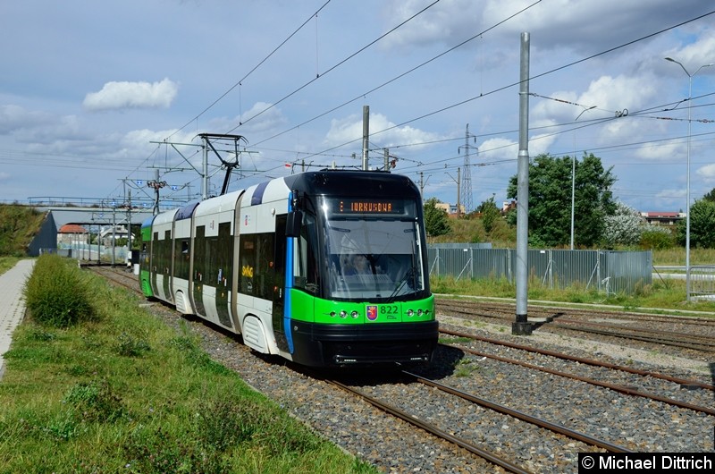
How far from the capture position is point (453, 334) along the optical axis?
55.2 feet

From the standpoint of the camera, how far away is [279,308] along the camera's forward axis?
11.8 meters

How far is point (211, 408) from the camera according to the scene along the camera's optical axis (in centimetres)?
775

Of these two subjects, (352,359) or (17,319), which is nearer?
(352,359)

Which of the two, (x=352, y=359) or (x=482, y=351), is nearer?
(x=352, y=359)

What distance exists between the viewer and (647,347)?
608 inches

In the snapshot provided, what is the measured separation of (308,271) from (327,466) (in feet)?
15.5

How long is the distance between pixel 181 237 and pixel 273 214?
344 inches

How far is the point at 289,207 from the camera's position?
38.7ft

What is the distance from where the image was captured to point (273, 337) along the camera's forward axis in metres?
12.3

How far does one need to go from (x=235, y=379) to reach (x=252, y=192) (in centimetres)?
433

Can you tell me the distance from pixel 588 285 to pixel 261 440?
27775 mm

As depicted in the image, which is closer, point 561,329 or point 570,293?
point 561,329

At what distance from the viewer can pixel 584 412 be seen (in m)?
9.16

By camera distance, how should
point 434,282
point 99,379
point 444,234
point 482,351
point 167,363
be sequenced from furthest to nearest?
1. point 444,234
2. point 434,282
3. point 482,351
4. point 167,363
5. point 99,379

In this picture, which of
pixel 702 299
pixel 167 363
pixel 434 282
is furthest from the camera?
pixel 434 282

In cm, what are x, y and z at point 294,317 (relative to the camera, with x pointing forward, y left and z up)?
(1124, 95, -122)

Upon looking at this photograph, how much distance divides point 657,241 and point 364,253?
195 ft

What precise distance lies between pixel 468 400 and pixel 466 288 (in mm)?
26161

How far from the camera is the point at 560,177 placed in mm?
60406

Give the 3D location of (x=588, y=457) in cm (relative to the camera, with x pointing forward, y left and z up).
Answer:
(698, -217, -207)

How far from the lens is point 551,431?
820cm

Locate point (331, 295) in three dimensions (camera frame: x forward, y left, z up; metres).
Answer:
(10.67, 0.38, -0.84)
